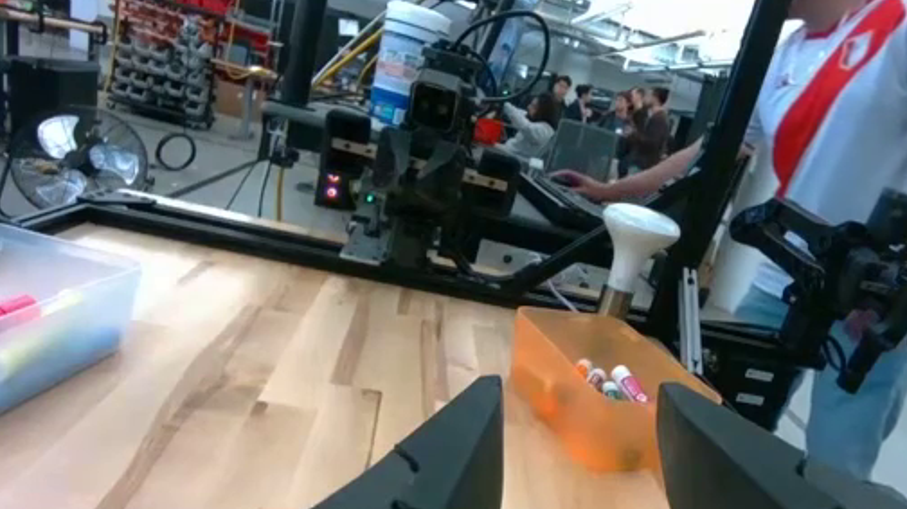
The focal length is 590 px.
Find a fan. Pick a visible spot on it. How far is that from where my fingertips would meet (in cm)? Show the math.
Where the fingertips would meet: at (588, 406), depth ≈ 11.0 cm
Fan: at (80, 153), depth ≈ 213.4 cm
Forward = object depth − fingertip depth = 213.4 − 11.0 = 202.4 cm
Right of the fingertips ≈ -169.2 cm
Down from the fingertips ≈ -57.8 cm
Total distance = √(forward² + right² + down²) = √(202.4² + (-169.2)² + (-57.8)²) = 270.1 cm
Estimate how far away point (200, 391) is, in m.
0.376
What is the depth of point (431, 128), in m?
0.532
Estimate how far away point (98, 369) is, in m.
0.369
